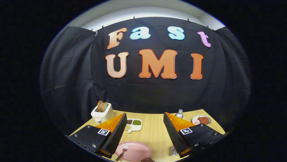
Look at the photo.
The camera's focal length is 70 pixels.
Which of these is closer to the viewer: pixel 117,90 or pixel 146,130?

pixel 146,130

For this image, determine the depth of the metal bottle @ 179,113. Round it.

0.39 m

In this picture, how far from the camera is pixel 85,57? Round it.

0.69 m

